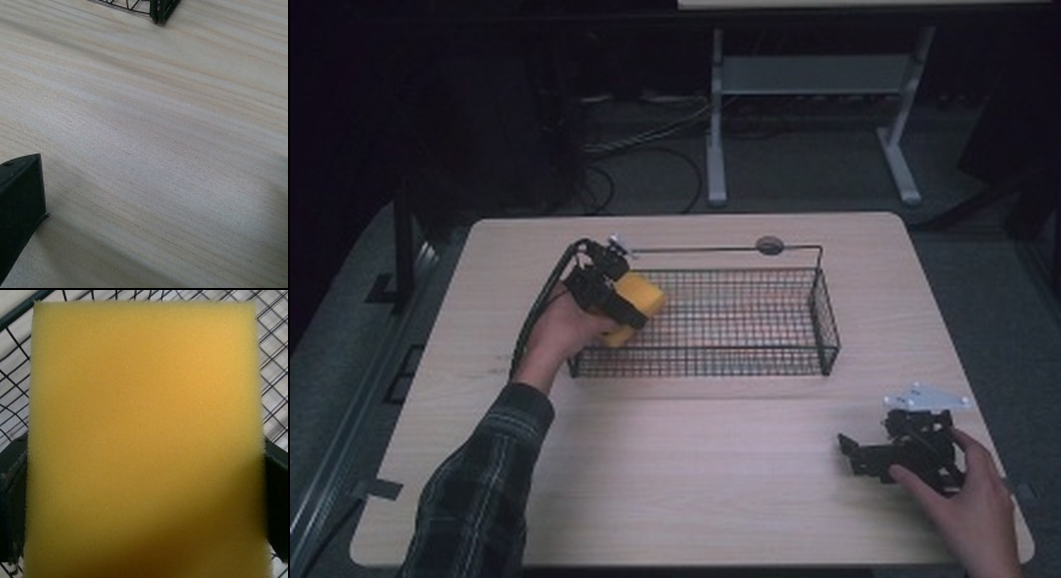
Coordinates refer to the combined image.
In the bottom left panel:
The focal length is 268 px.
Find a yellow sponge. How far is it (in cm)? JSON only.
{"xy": [143, 443], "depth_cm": 7.4}
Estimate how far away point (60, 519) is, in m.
0.072
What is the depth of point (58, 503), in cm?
7.3
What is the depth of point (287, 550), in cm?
6.8
